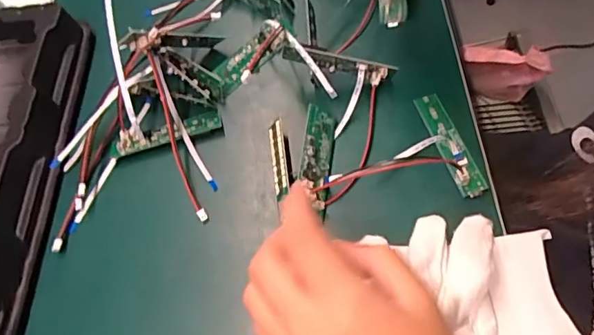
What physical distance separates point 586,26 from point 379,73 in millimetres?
911

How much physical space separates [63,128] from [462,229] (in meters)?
0.294

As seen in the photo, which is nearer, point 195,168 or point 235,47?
point 195,168

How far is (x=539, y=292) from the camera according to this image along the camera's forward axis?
0.273 m

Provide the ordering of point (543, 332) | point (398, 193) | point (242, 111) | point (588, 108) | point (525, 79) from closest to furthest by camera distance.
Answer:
point (543, 332)
point (398, 193)
point (242, 111)
point (525, 79)
point (588, 108)

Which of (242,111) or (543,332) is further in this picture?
(242,111)

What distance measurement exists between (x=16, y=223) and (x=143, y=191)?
8.2cm

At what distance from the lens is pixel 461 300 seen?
26.4cm

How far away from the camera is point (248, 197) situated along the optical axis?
346 mm

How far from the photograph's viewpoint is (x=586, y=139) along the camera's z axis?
0.268 meters

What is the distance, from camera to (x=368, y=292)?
0.193m

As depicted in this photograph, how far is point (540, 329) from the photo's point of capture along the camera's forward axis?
0.264 metres

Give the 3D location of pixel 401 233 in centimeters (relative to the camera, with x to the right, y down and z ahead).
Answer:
(6.8, 4.3, 32.2)

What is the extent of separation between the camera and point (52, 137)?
37.0 centimetres

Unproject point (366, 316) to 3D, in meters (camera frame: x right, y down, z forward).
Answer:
(0.027, 0.057, 0.191)

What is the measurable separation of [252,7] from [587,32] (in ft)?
2.987

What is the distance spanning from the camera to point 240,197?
1.137 ft

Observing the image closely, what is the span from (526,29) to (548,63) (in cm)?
24.7

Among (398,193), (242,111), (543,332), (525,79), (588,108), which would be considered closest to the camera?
(543,332)

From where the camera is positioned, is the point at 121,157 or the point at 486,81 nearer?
the point at 121,157

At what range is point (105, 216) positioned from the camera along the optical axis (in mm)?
351

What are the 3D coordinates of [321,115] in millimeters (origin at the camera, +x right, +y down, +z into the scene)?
(17, -37, 352)

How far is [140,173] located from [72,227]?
2.25 inches
